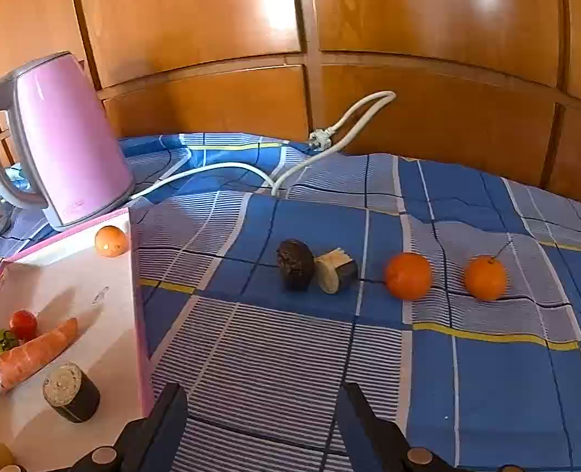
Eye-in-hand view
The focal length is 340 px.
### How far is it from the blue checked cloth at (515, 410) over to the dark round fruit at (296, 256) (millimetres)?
198 mm

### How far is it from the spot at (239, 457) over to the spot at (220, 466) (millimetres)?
12 mm

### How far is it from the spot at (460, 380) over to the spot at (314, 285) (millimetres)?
138 mm

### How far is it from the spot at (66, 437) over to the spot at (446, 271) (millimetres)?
330 mm

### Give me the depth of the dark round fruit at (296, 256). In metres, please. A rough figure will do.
It's about 0.26 m away.

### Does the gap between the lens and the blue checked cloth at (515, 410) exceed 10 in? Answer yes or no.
no

